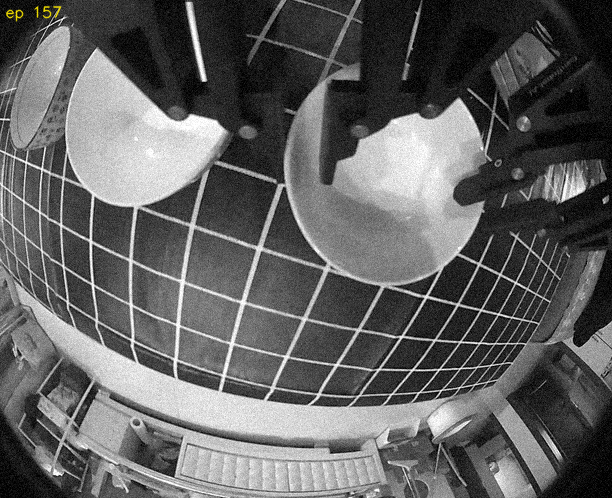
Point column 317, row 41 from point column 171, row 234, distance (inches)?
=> 6.7
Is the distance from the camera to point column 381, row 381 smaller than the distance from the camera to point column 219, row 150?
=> No.
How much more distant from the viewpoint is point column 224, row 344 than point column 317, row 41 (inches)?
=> 2.9
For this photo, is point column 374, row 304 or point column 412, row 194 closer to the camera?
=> point column 412, row 194
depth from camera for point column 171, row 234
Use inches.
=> 5.9
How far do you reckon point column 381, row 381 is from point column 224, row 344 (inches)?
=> 6.8
